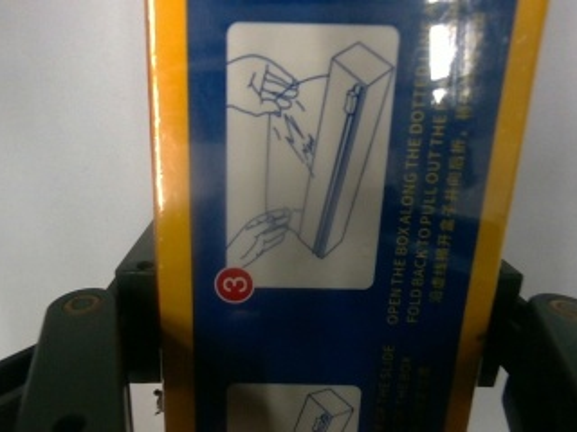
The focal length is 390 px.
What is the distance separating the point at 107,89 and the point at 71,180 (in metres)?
0.029

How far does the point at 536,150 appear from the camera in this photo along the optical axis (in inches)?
4.41

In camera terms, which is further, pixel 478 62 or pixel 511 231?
pixel 511 231

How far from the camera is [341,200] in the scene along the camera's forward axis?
0.054m

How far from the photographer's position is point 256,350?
2.33 inches

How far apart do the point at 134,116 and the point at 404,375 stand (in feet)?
0.298

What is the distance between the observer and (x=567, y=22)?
104 millimetres

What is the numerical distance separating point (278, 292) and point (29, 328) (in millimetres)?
107

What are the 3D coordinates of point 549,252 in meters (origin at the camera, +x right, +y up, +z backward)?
(0.076, -0.011, -0.120)

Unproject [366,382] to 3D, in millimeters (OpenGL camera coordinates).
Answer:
(12, -26, -63)

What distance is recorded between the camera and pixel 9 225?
112mm

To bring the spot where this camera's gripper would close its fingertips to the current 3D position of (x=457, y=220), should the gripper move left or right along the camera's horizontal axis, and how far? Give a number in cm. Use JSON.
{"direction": "right", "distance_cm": 2.3}

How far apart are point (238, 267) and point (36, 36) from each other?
3.63 inches

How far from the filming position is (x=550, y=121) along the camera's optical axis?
11.0cm

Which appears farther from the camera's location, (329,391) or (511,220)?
(511,220)

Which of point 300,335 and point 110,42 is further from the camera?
point 110,42

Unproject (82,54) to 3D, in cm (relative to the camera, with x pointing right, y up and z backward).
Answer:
(-5.5, 4.3, -10.0)

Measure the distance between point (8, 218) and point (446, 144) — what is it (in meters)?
0.120

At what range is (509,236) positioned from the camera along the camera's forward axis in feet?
0.388

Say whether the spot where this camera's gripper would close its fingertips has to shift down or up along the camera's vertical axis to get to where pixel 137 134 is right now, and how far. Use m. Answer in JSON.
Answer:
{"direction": "up", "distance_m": 0.029}

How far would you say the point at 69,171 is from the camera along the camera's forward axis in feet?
0.356

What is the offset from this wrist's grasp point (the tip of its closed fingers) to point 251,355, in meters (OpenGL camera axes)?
(-0.006, -0.015, 0.053)

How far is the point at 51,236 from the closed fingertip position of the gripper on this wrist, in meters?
0.072

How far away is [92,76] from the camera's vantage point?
102 millimetres

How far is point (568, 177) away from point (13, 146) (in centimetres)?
15.7
